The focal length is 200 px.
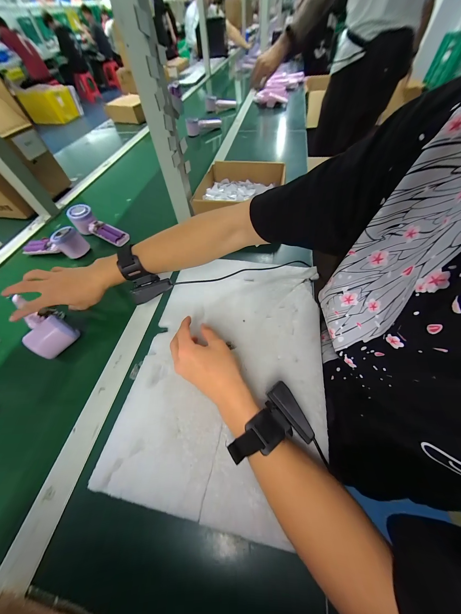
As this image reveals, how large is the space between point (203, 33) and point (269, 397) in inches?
103.58

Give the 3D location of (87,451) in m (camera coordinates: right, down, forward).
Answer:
(-0.194, 0.195, 0.274)

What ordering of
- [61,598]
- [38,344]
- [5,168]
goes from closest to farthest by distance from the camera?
[61,598]
[38,344]
[5,168]

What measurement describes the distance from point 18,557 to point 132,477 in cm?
13.4

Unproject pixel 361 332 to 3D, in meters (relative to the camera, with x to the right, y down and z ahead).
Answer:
(0.159, 0.030, 0.246)

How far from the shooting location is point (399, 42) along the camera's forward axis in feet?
2.67

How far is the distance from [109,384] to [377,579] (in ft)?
1.19

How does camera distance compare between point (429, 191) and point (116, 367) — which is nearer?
point (429, 191)

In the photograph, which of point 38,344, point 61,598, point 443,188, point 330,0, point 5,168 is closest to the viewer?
point 443,188

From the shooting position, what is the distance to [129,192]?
701 millimetres

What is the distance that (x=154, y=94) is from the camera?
1.044 ft

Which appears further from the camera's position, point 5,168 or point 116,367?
point 5,168

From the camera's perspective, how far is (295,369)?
31.0 cm

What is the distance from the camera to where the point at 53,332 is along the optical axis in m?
0.34

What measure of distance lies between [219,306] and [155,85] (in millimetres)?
365

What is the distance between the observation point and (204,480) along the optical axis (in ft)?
0.80

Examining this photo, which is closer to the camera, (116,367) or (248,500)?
(248,500)

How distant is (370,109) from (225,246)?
133.5cm

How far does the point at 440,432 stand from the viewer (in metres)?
0.16

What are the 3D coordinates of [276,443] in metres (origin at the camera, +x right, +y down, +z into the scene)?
(0.048, 0.143, 0.213)

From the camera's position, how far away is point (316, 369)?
0.31 meters

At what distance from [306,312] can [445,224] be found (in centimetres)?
21.7

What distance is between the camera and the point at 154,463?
253 millimetres
